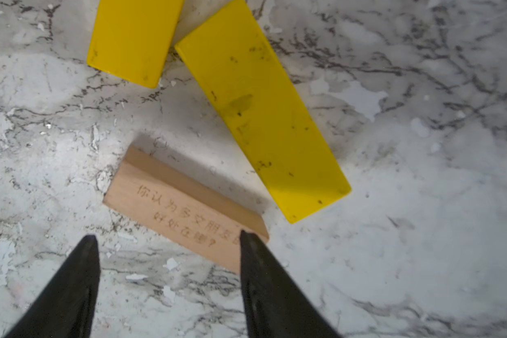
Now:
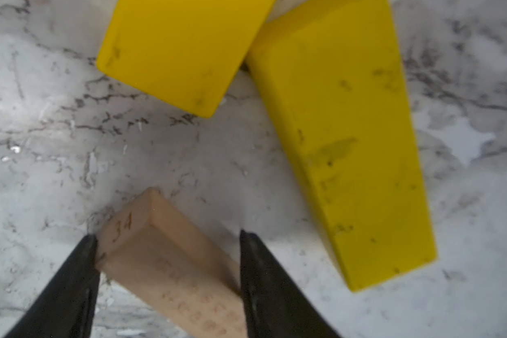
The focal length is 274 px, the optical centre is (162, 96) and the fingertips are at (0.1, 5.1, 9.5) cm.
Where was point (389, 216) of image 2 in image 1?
[296, 153]
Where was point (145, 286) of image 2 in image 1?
[139, 212]
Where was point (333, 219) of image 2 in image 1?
[254, 157]
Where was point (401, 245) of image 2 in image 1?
[316, 178]
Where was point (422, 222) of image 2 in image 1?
[327, 159]
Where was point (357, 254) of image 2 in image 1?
[281, 187]
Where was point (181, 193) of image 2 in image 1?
[157, 153]
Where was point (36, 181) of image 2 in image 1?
[61, 148]
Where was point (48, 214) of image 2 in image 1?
[70, 173]
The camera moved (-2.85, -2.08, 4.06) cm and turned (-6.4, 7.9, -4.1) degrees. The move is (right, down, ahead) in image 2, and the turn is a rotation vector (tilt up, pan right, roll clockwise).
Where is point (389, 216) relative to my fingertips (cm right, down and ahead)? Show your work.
Match in image 1: (296, 153)
Lens distortion: small
With the camera's turn undone = (296, 153) rotated by (6.4, -7.9, 4.1) degrees = (247, 127)
Shift in x = 247 − 389 = -142 px
Pixels from centre = 247 − 162 = 85 px
Depth = (focal length × move right − pixels from centre × move ahead) / shift = (274 × (-2.85) − 85 × 4.06) / (-142) = (-780.9 − 345.1) / (-142) = -1126 / (-142) = 7.9 cm
Right of the camera ≈ 6.6 cm
Down from the camera ≈ 3.3 cm
Offset = (right, down, depth) − fingertips = (6.6, 3.3, 7.9) − (0.1, 5.1, 9.5) = (6.5, -1.8, -1.6) cm
If I closed now, would that point be between the fingertips? no
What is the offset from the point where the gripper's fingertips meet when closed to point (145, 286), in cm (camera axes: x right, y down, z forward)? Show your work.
Match in image 1: (139, 212)
Lens distortion: small
With the camera's turn undone = (139, 212) rotated by (6.4, -7.9, 4.1) degrees = (95, 176)
Shift in y = 176 − 286 = -110 px
Pixels from centre = 176 − 96 = 80 px
Depth = (focal length × move down − pixels from centre × move ahead) / shift = (274 × (-2.08) − 80 × 4.06) / (-110) = (-569.92 − 324.8) / (-110) = -894.72 / (-110) = 8.1 cm
Right of the camera ≈ -0.5 cm
Down from the camera ≈ 5.3 cm
Offset = (right, down, depth) − fingertips = (-0.5, 5.3, 8.1) − (0.1, 5.1, 9.5) = (-0.6, 0.2, -1.4) cm
If I closed now, would that point be between the fingertips? yes
